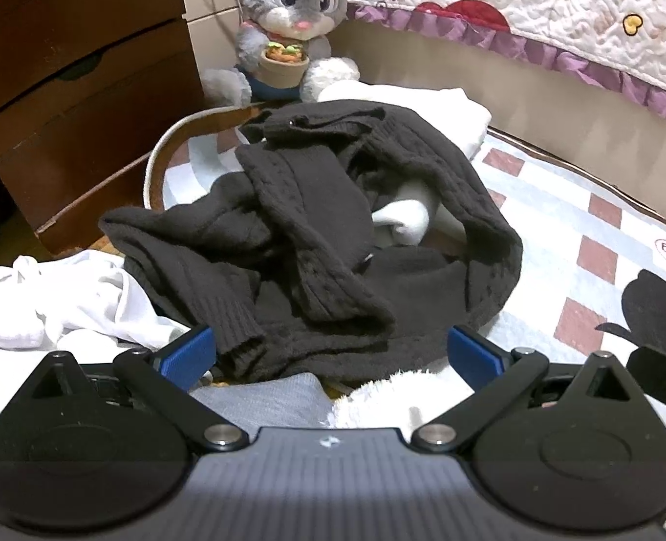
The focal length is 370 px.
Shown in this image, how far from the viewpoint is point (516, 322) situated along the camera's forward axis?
371 mm

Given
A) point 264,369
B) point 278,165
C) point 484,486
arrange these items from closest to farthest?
point 484,486
point 264,369
point 278,165

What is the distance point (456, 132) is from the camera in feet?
1.649

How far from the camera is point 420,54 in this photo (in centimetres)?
63.9

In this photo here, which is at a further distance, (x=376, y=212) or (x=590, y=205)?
(x=590, y=205)

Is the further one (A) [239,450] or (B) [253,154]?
(B) [253,154]

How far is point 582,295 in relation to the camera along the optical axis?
1.261 feet

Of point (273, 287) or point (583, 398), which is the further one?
point (273, 287)

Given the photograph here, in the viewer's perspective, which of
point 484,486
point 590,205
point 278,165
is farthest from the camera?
point 590,205

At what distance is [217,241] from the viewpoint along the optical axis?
1.149 feet

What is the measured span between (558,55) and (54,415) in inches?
27.19

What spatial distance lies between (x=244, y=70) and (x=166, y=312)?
0.516 m

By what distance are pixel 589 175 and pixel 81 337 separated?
2.552 feet

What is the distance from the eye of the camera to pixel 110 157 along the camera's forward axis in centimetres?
45.5

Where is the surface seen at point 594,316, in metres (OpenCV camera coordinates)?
(0.324, 0.065, 0.363)

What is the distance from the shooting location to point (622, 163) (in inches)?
18.89

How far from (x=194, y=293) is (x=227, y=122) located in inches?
14.73

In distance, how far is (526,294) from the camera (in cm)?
39.3

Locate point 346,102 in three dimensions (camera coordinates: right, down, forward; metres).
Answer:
(0.018, -0.218, 0.438)

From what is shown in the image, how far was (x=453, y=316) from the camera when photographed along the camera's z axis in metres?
0.371

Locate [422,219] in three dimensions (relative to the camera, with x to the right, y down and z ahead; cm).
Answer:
(10.3, -5.7, 40.4)

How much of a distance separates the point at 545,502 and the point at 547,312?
1.317ft

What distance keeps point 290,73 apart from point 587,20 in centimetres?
54.2
